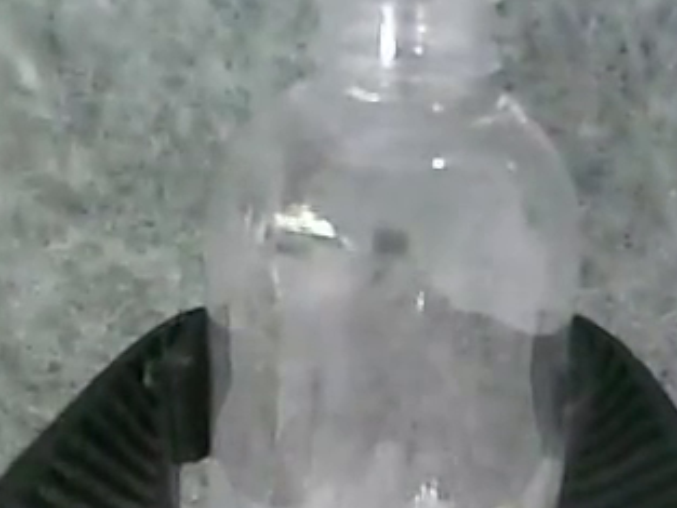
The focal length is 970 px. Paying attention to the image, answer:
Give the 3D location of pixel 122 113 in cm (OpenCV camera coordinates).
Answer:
(-2.7, -1.8, 12.3)

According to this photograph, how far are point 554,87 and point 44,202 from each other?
67 mm

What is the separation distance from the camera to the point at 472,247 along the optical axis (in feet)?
0.39

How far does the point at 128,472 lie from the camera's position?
10.5cm

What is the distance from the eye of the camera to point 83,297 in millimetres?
134

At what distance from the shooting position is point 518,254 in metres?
0.12

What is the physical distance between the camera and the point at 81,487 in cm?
10.1

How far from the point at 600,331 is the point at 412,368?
0.081 feet

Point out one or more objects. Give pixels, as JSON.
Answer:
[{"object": "clear bottle", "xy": [394, 212]}]

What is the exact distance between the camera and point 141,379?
0.12m

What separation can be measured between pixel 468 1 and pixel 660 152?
33mm

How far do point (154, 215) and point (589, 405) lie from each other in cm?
6.0

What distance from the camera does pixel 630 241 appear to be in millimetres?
128

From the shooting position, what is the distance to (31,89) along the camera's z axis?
0.12 meters

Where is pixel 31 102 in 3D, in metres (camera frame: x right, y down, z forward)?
(-0.038, -0.019, 0.123)
